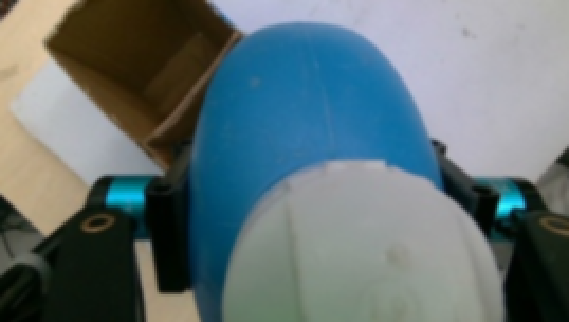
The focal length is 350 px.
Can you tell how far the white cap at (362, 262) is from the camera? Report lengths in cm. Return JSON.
{"value_cm": 6.0}
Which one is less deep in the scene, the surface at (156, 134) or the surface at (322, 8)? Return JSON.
{"value": "surface at (156, 134)"}
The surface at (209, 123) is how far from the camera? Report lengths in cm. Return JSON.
{"value_cm": 9.8}
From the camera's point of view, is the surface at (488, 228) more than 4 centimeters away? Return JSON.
{"value": true}
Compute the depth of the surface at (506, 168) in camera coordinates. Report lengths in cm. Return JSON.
{"value_cm": 38.2}
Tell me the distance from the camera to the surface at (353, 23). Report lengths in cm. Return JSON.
{"value_cm": 38.3}
